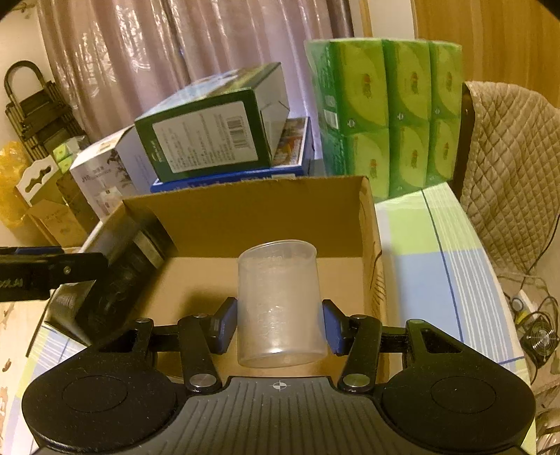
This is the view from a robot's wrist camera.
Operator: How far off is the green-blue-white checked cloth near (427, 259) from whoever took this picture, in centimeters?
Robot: approx. 31.6 cm
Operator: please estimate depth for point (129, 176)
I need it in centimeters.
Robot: approx. 43.4 cm
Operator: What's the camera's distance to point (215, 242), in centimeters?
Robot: approx. 36.6 cm
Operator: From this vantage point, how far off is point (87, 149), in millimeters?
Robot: approx. 425 mm
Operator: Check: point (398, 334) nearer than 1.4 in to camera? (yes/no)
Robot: no
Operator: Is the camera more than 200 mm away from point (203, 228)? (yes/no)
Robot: yes
